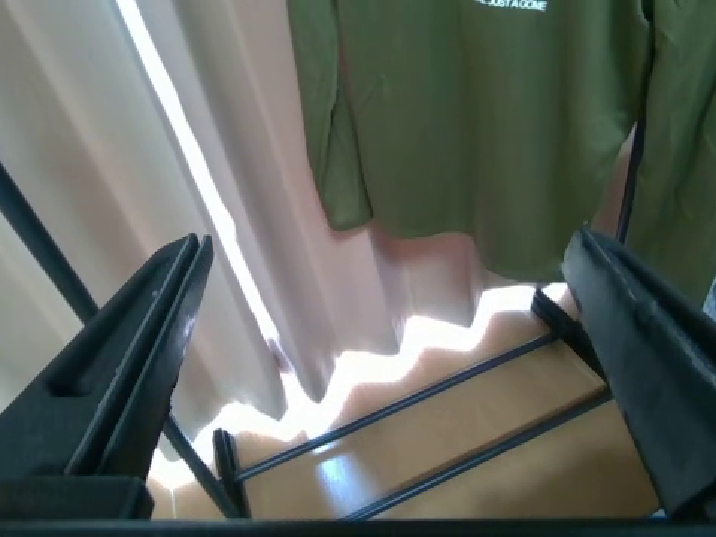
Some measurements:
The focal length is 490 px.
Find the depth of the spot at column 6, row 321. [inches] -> roughly 25.7 inches
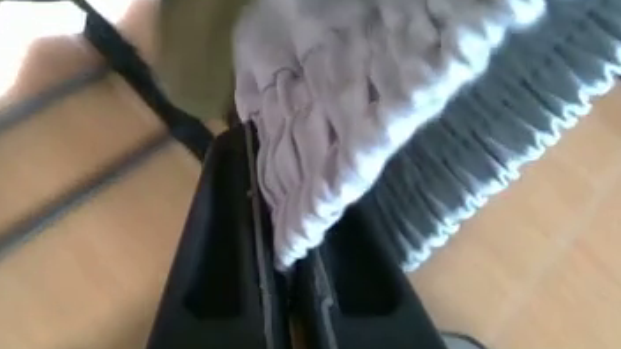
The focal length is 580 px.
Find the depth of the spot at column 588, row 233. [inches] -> roughly 39.3 inches
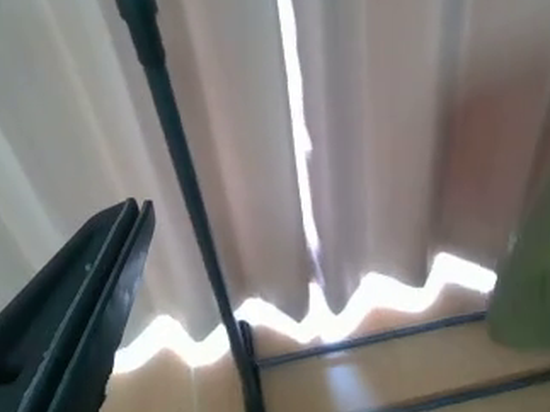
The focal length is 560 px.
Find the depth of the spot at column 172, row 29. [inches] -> roughly 28.6 inches
